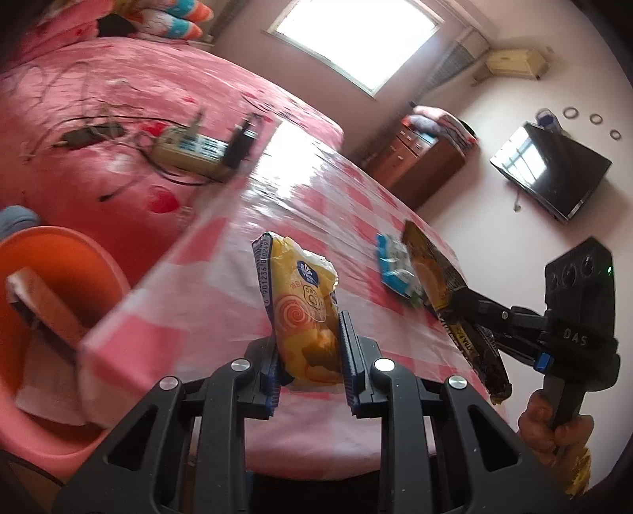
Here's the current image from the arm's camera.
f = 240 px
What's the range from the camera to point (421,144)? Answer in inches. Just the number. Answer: 62.4
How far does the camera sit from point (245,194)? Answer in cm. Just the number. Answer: 23.3
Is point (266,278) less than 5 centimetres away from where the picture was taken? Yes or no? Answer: No
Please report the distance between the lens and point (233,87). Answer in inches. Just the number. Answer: 31.3
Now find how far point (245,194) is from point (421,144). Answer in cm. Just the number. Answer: 181.4
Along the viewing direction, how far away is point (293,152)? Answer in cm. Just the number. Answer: 39.1
